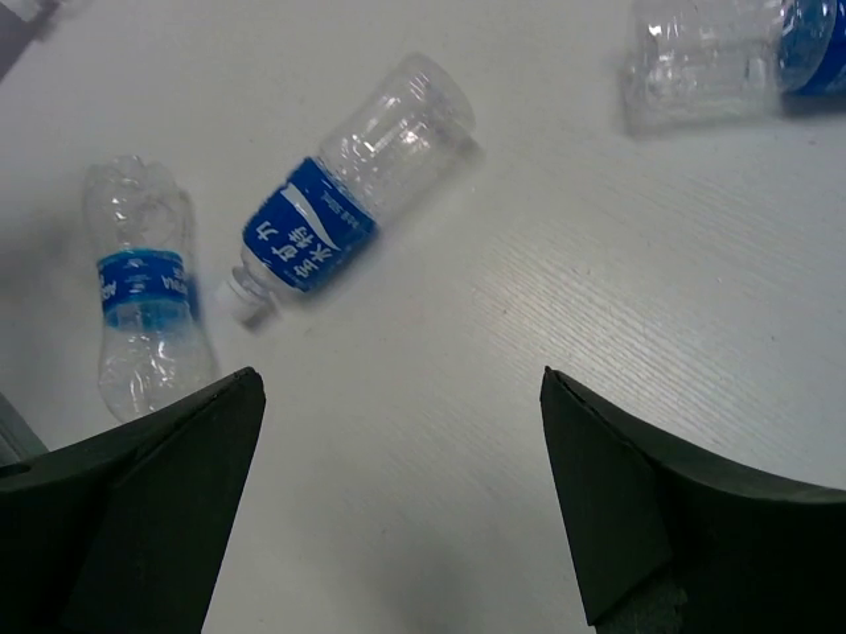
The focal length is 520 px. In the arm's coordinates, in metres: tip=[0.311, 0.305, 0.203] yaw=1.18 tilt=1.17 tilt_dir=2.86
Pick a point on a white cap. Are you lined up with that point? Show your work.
White cap: pixel (239, 303)
Where the gripper would land if it went straight down: (489, 427)
Offset right in the image ≈ -0.175 m
Offset up in the image ≈ 0.088 m
Image right, in the arm's axes = (cos(yaw), sin(yaw)) = (cos(1.18), sin(1.18)) = (0.381, 0.925)
Image up, in the arm's axes = (-sin(yaw), cos(yaw)) = (-0.925, 0.381)
Move = offset right × image right + offset up × image up = -0.175 × (0.381, 0.925) + 0.088 × (-0.925, 0.381) = (-0.148, -0.128) m
Target = tip + move = (0.311, 0.305) + (-0.148, -0.128) = (0.163, 0.177) m
Distance to move = √((-0.148)² + (-0.128)²) = 0.196 m
Lined up (within 0.02 m)? 0.196 ≥ 0.02, so no
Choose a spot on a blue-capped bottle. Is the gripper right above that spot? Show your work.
Blue-capped bottle: pixel (709, 58)
Where the gripper would land if it went straight down: (489, 427)
Offset right in the image ≈ 0.152 m
Offset up in the image ≈ 0.235 m
Image right, in the arm's axes = (cos(yaw), sin(yaw)) = (cos(1.18), sin(1.18)) = (0.381, 0.925)
Image up, in the arm's axes = (-sin(yaw), cos(yaw)) = (-0.925, 0.381)
Move = offset right × image right + offset up × image up = 0.152 × (0.381, 0.925) + 0.235 × (-0.925, 0.381) = (-0.159, 0.230) m
Target = tip + move = (0.311, 0.305) + (-0.159, 0.230) = (0.152, 0.535) m
Distance to move = √((-0.159)² + 0.230²) = 0.280 m
Lined up (within 0.02 m)? 0.280 ≥ 0.02, so no
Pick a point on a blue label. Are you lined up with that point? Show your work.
Blue label: pixel (309, 227)
Where the gripper would land if it went straight down: (489, 427)
Offset right in the image ≈ -0.101 m
Offset up in the image ≈ 0.119 m
Image right, in the arm's axes = (cos(yaw), sin(yaw)) = (cos(1.18), sin(1.18)) = (0.381, 0.925)
Image up, in the arm's axes = (-sin(yaw), cos(yaw)) = (-0.925, 0.381)
Move = offset right × image right + offset up × image up = -0.101 × (0.381, 0.925) + 0.119 × (-0.925, 0.381) = (-0.149, -0.048) m
Target = tip + move = (0.311, 0.305) + (-0.149, -0.048) = (0.162, 0.257) m
Distance to move = √((-0.149)² + (-0.048)²) = 0.157 m
Lined up (within 0.02 m)? 0.157 ≥ 0.02, so no
